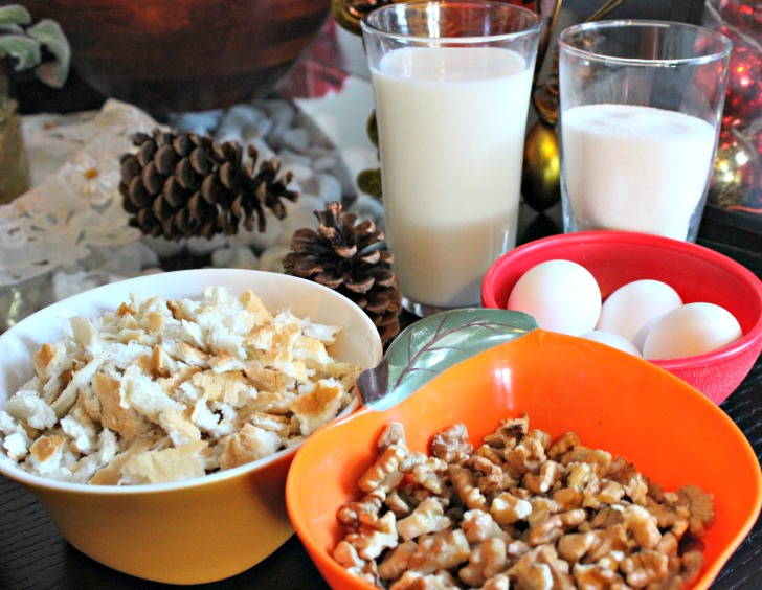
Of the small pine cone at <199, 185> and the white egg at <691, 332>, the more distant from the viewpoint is the small pine cone.
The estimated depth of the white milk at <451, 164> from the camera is 65.0 cm.
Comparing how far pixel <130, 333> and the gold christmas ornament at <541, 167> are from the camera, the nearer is pixel <130, 333>.
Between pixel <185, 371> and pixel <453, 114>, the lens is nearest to pixel <185, 371>.
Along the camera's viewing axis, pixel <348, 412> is 51.1 cm out.
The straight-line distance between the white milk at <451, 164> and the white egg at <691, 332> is 16.2 cm.
